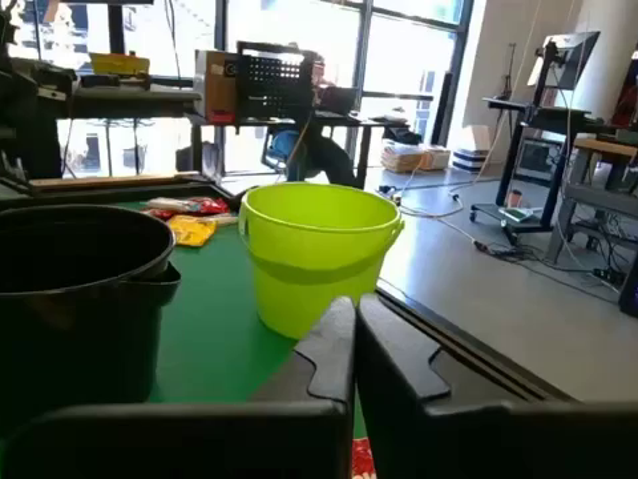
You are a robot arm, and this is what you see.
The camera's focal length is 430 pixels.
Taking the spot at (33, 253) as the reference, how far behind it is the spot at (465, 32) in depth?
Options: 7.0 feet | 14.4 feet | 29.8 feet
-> 14.4 feet
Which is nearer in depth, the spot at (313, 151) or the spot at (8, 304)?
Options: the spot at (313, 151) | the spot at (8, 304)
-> the spot at (8, 304)
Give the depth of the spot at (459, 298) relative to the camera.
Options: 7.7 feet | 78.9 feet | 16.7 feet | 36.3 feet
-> 7.7 feet
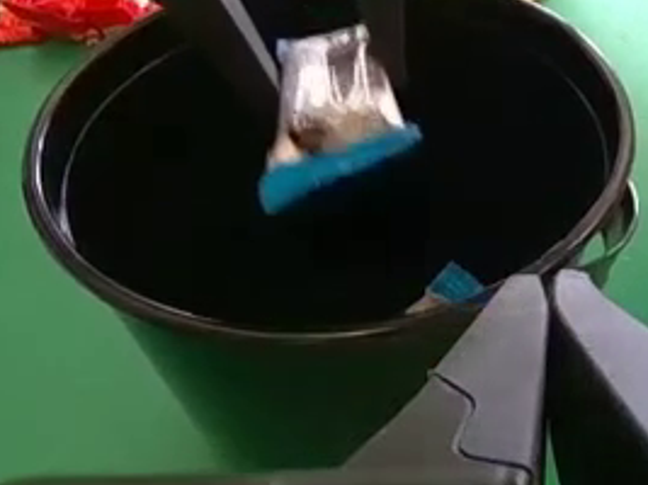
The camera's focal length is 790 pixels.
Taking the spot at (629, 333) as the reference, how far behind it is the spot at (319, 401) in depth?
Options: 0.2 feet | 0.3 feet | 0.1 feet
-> 0.3 feet
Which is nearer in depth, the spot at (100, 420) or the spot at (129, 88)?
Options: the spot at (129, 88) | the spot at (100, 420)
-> the spot at (129, 88)
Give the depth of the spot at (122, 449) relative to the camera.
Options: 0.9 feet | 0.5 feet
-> 0.9 feet
